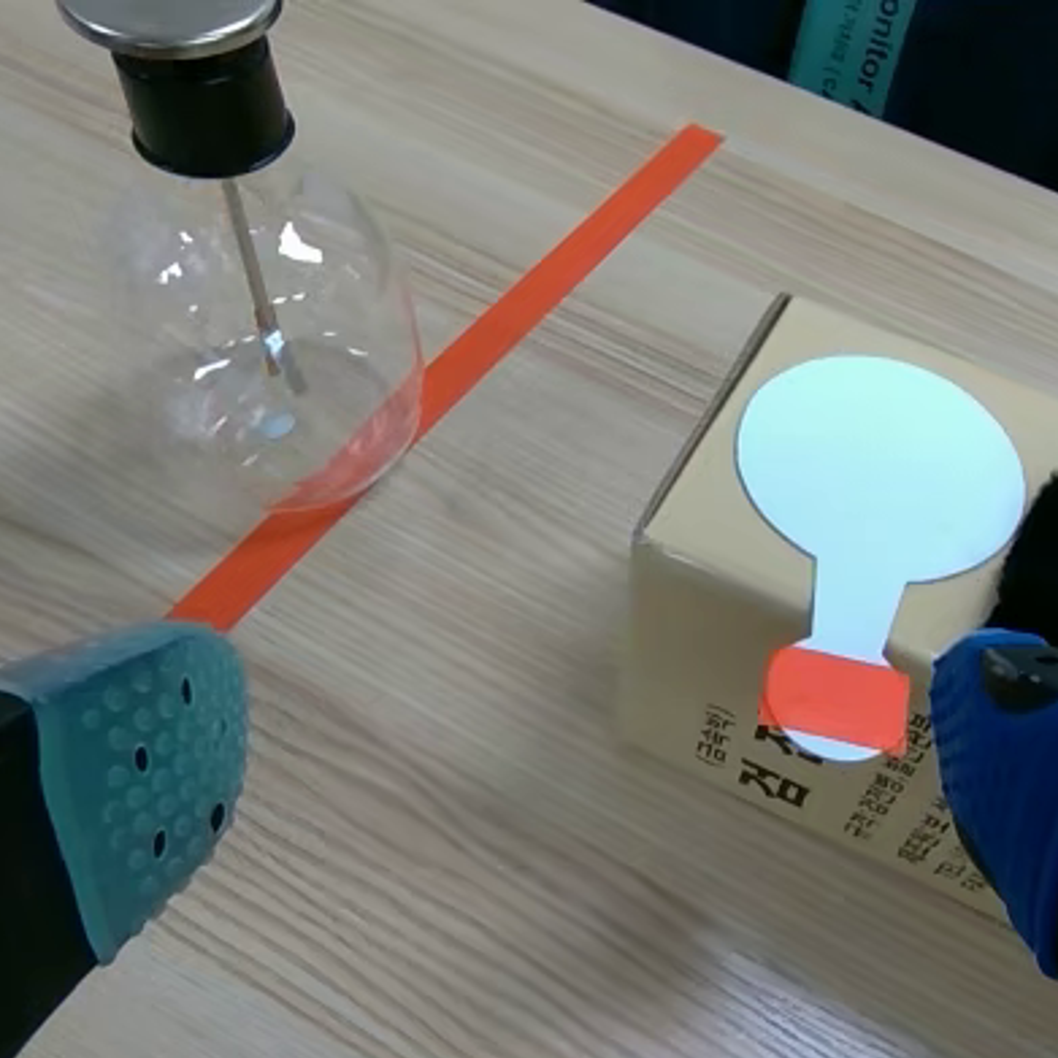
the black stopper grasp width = 0.04 m.
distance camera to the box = 0.24 m.
